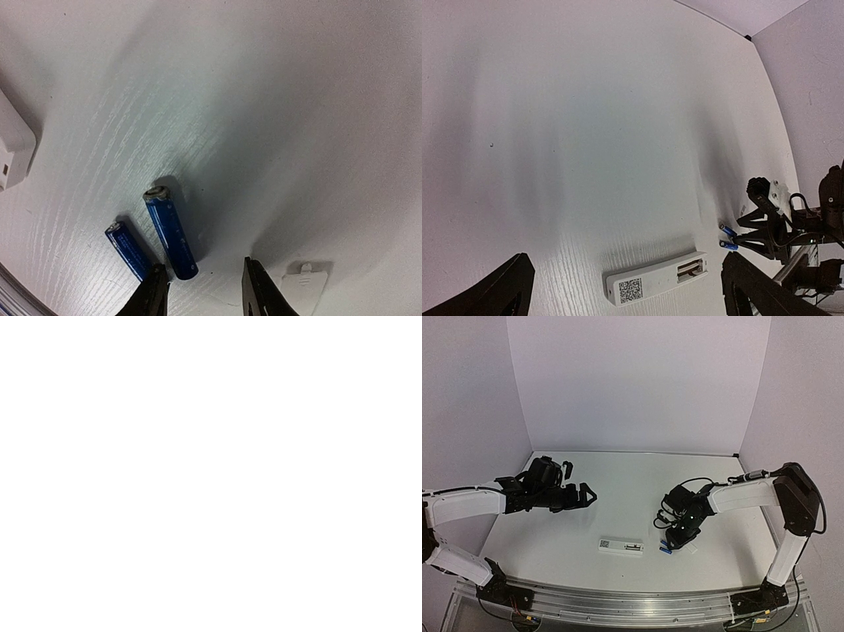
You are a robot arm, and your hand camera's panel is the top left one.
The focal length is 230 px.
the longer-looking battery at (169,232) depth = 84 millimeters
the longer-looking battery at (169,232) span across = 10 millimeters
